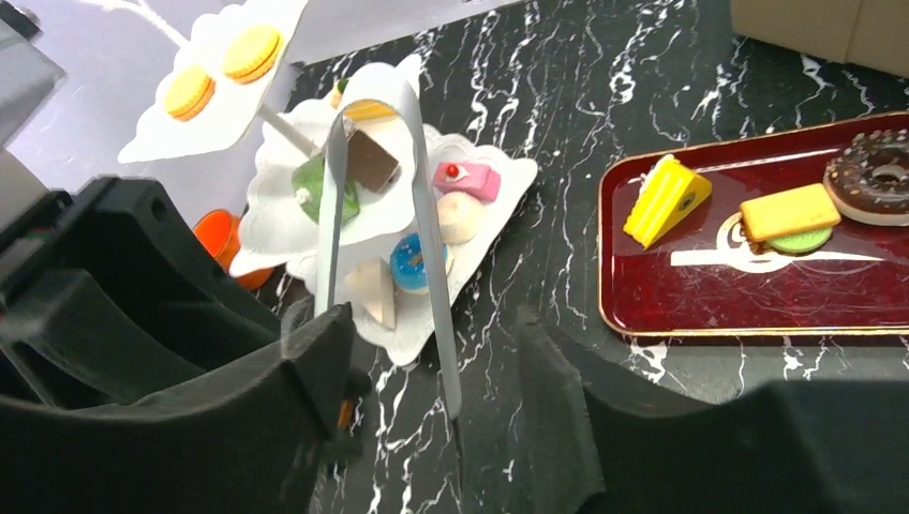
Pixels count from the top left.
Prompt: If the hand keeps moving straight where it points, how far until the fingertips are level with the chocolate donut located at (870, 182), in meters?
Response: 0.157 meters

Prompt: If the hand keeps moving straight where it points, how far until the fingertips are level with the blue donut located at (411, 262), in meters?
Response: 0.227 meters

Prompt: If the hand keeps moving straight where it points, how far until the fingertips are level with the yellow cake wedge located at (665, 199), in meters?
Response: 0.197 meters

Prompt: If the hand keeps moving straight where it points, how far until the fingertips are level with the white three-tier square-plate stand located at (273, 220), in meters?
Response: 0.231 meters

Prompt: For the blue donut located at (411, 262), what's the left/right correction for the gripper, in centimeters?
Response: left by 3.5 centimeters

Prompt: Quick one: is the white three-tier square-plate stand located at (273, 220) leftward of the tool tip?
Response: yes

